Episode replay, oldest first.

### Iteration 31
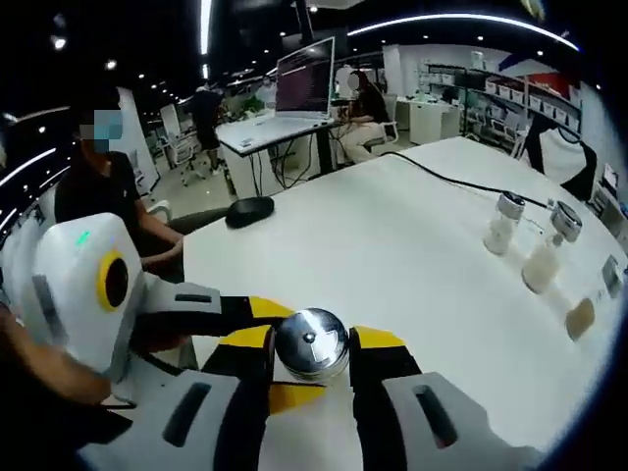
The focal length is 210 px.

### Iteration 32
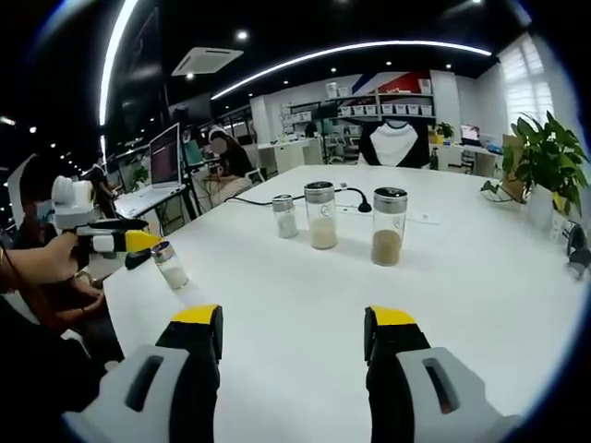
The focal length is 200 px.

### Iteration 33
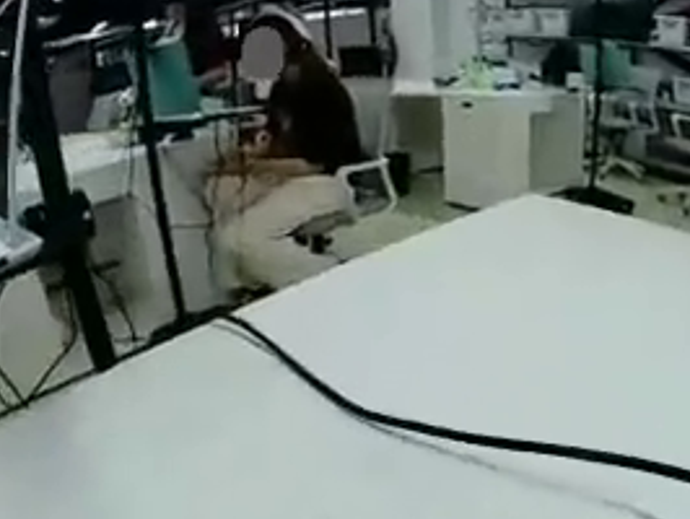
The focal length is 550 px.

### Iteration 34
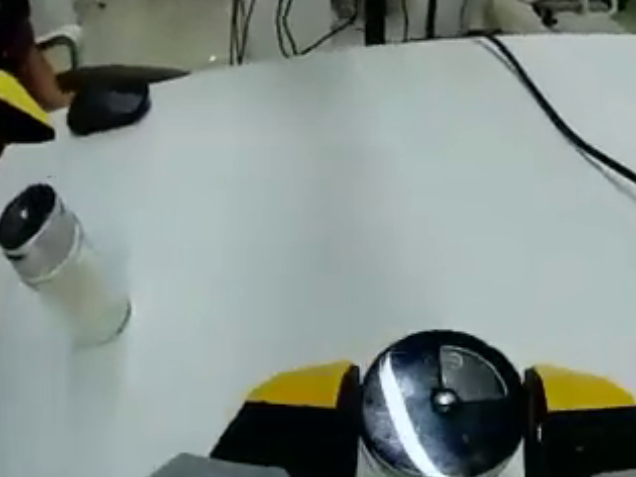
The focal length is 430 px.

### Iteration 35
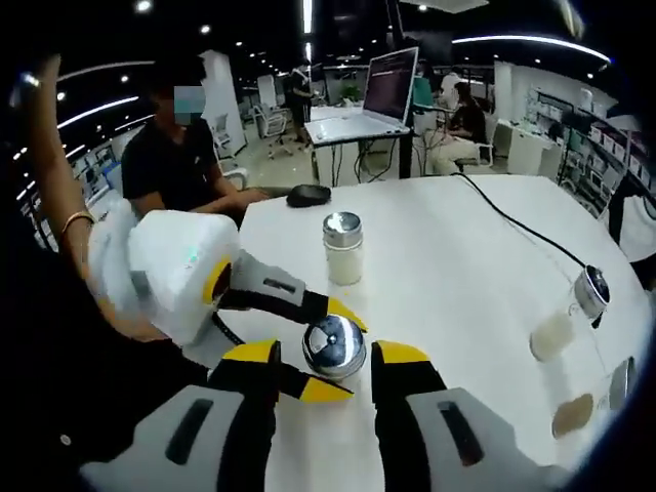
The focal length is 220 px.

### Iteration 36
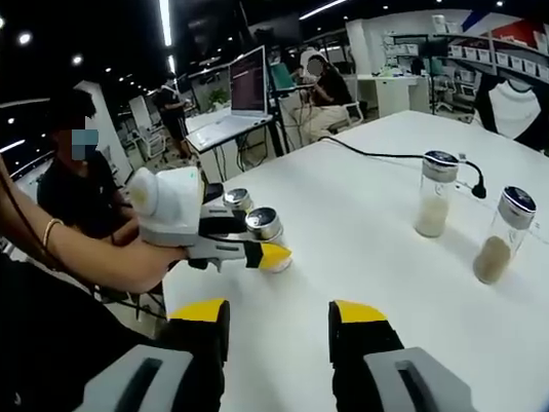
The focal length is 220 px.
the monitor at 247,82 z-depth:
0.701 m
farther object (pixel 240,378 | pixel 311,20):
Pixel 311,20
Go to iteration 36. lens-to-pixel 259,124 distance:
0.647 m
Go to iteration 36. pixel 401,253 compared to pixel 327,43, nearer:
Pixel 401,253
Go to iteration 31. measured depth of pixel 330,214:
0.361 m
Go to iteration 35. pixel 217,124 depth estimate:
3.089 m
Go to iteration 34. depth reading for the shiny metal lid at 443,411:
0.095 m
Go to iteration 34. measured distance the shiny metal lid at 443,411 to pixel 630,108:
0.416 m
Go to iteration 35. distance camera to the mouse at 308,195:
0.458 m
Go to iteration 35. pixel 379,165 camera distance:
2.328 m
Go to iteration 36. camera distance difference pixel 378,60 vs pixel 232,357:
4.136 m
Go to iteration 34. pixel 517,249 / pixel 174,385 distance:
0.221 m
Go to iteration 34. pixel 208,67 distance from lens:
2.050 m
